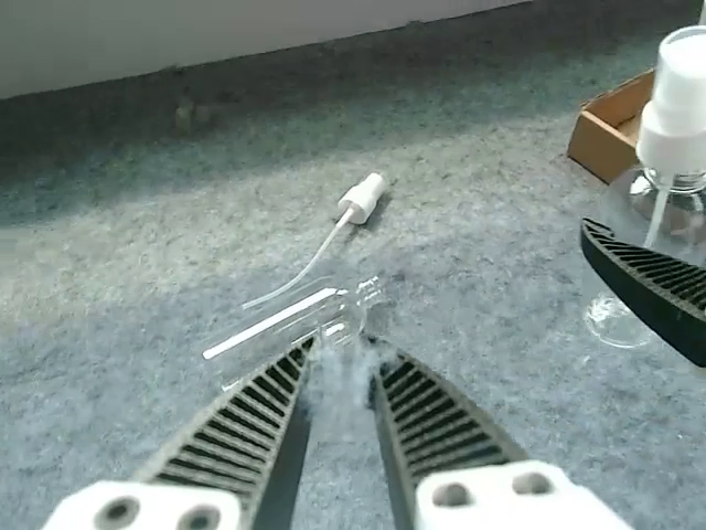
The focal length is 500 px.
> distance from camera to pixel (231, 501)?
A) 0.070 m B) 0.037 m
A) 0.070 m
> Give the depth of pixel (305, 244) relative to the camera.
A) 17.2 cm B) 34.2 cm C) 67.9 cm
B) 34.2 cm
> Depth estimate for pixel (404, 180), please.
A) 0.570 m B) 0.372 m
B) 0.372 m
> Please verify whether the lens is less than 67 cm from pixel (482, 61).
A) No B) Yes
B) Yes
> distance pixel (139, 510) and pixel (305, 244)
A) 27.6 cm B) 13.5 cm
A) 27.6 cm
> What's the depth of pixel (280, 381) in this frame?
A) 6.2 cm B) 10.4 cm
B) 10.4 cm
